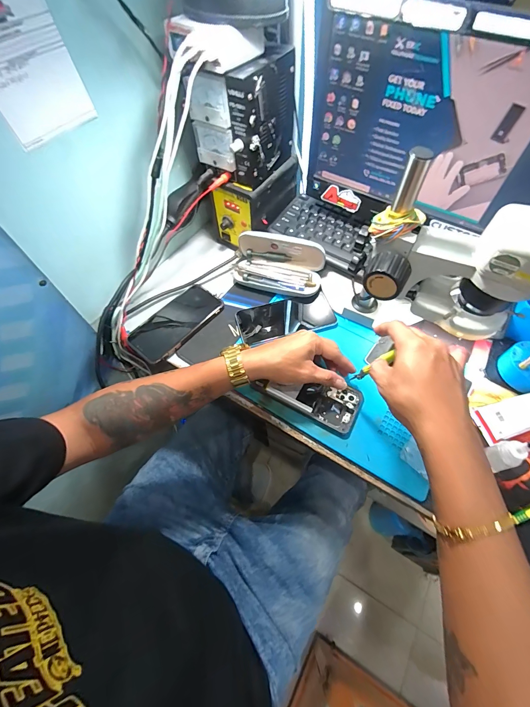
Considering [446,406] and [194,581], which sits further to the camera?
[194,581]

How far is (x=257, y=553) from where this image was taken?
1.602 ft

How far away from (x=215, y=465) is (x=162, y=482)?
3.94 inches

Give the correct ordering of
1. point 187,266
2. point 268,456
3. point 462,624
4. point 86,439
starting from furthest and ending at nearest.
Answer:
point 268,456
point 187,266
point 86,439
point 462,624

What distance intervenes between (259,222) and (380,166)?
0.218 m

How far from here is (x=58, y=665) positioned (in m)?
0.229

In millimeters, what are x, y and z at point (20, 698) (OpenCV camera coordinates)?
(-143, 203, 199)

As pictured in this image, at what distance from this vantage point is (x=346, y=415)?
0.439m

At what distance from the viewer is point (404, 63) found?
35.1 centimetres

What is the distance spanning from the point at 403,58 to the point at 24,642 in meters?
0.652

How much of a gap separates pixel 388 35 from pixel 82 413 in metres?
0.580

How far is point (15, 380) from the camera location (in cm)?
47.1

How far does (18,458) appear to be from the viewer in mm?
304

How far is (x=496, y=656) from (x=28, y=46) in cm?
63.8

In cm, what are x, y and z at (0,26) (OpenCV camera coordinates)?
(-24.4, -30.3, 28.9)

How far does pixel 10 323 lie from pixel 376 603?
111.1cm

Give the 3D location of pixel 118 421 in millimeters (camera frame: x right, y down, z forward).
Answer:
(-179, 83, 393)

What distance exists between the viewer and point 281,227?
0.573m

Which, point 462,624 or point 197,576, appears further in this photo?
point 197,576

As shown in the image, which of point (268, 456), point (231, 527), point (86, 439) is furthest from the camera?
point (268, 456)

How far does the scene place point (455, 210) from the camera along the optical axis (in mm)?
429

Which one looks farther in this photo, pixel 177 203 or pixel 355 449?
pixel 177 203

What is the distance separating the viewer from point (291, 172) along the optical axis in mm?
556
